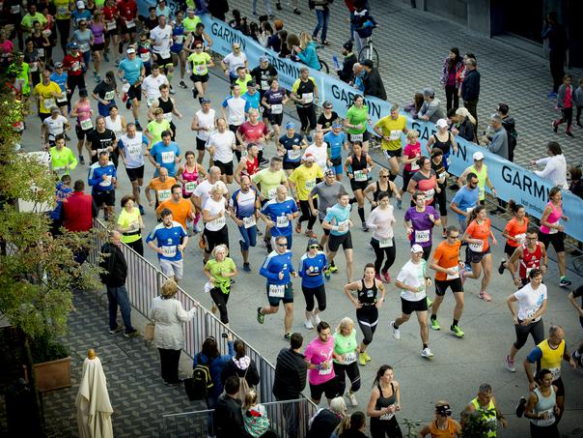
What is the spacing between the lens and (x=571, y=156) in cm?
2439

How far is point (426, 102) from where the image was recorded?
77.0 feet

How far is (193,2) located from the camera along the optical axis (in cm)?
3175

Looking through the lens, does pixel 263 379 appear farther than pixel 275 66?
No

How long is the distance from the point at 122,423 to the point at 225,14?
18611mm

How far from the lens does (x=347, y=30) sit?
32274mm

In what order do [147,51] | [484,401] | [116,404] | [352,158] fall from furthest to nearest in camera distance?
[147,51], [352,158], [116,404], [484,401]

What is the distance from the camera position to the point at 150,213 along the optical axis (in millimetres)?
22890

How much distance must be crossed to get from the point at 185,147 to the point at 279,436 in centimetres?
1115

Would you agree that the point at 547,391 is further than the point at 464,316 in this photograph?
No

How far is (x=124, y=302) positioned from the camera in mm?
18546

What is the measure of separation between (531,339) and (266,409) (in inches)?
190

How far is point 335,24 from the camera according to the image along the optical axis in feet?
108

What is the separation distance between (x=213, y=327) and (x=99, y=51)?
47.4 feet

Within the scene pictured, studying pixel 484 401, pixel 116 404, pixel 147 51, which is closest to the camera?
pixel 484 401

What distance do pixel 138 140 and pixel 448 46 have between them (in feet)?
36.5

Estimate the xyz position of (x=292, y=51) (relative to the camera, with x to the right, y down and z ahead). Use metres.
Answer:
(0.03, -3.75, 27.44)

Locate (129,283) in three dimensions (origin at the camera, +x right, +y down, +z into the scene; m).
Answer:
(-2.56, 1.02, 19.39)

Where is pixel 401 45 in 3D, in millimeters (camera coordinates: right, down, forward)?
(2792, -4403, 31141)

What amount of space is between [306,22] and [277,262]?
15881 millimetres

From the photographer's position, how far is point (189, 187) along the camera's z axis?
2128 centimetres

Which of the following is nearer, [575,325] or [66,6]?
[575,325]

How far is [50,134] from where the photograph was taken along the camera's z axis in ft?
79.1
